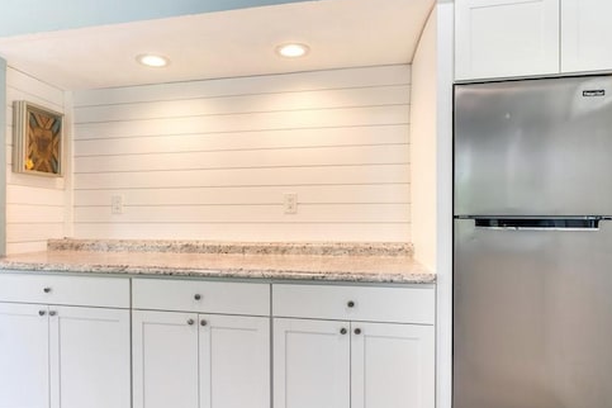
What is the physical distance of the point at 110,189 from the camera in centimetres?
256

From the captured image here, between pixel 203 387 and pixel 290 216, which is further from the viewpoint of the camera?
pixel 290 216

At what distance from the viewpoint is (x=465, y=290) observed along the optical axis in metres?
1.60

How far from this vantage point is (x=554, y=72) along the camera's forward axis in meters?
1.60

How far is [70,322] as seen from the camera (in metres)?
1.77

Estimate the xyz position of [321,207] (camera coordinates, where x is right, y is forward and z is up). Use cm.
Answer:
(8, 240, -2)

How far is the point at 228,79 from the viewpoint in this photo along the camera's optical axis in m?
2.47

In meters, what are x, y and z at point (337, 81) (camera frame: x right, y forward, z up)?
(0.18, 2.38, 0.71)

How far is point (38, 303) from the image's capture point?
1.79 m

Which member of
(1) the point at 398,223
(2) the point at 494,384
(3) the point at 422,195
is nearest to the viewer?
(2) the point at 494,384

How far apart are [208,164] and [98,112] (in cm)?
86

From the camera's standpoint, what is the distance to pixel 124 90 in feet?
8.40

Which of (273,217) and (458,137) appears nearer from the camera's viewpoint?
(458,137)

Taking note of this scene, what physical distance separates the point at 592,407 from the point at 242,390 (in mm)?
1346

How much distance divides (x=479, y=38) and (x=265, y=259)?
1.41m

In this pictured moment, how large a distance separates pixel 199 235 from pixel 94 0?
1.36m

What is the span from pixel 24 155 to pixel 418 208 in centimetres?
221

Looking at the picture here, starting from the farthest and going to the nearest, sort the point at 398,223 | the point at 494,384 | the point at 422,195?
the point at 398,223, the point at 422,195, the point at 494,384

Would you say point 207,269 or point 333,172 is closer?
point 207,269

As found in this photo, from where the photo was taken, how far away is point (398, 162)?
234 cm

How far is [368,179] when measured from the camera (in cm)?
236

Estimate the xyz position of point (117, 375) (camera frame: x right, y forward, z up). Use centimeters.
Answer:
(-87, 174, -79)

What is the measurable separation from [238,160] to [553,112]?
1600 millimetres
